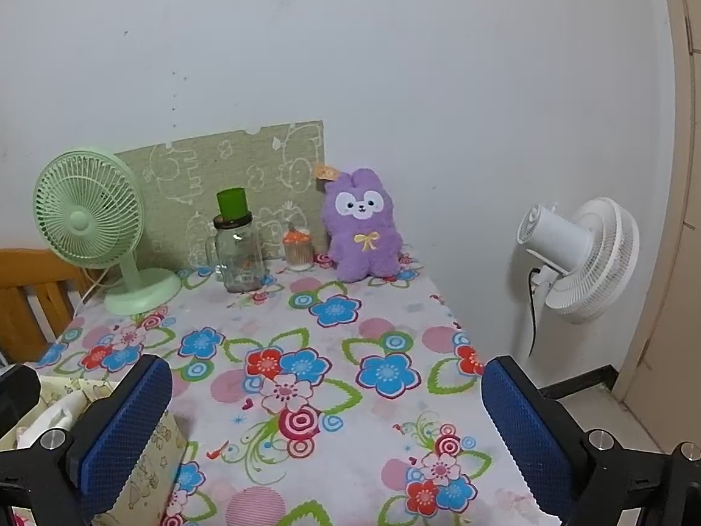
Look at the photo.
Tap the mint-green desk fan at [89, 215] on its left side, camera view. Does the mint-green desk fan at [89, 215] end up closer or farther, relative to the green lid at [231, 201]?
(A) closer
(B) farther

(A) closer

Which has fewer pixel columns between it and the image's right edge: the green lid at [231, 201] or the purple plush bunny at [357, 212]?
(A) the green lid
(B) the purple plush bunny

(B) the purple plush bunny

If a bug swapped left and right in a detector, which object would it wrongly call the right one, the mint-green desk fan at [89, 215] or the purple plush bunny at [357, 212]?
(A) the purple plush bunny
(B) the mint-green desk fan

(B) the mint-green desk fan

